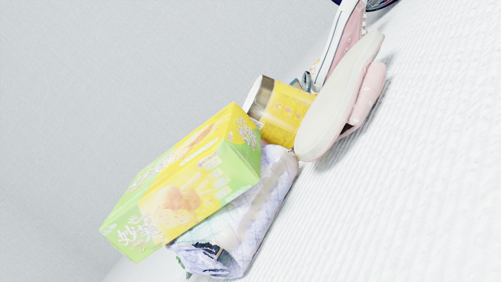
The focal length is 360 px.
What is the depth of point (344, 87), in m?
0.48
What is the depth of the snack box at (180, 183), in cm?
49.5
